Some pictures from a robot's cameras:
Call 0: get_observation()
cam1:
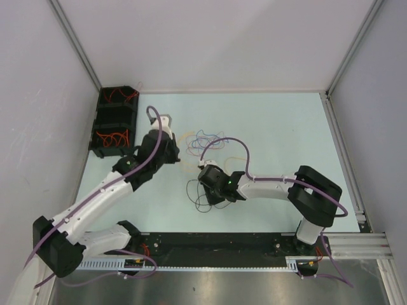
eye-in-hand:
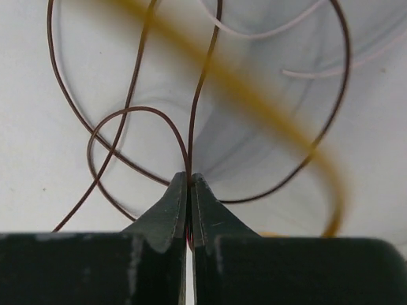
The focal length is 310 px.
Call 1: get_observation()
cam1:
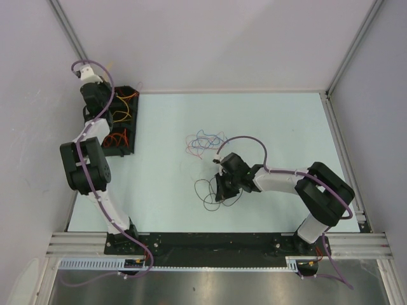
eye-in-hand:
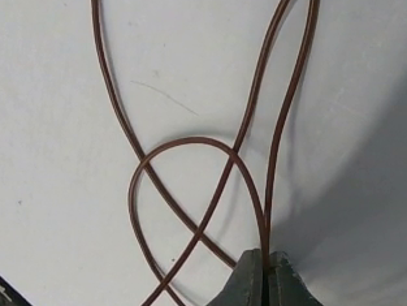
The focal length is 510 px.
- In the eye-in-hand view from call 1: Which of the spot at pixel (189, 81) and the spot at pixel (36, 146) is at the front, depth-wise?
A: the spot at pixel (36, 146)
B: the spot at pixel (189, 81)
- B
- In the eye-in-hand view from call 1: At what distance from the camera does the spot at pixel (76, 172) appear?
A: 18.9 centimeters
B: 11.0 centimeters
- A
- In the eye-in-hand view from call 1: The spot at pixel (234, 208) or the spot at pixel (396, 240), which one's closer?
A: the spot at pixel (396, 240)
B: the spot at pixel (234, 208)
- A
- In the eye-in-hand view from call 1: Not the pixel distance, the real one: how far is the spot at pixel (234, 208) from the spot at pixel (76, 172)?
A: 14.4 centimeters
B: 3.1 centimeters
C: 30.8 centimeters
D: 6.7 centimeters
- D
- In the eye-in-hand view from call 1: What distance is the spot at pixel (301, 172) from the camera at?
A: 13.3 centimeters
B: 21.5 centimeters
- A
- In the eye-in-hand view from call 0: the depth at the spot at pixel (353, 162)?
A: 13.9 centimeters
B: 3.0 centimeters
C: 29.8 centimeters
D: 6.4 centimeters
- A
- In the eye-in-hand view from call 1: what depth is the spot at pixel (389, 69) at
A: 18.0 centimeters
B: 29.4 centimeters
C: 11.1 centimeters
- C
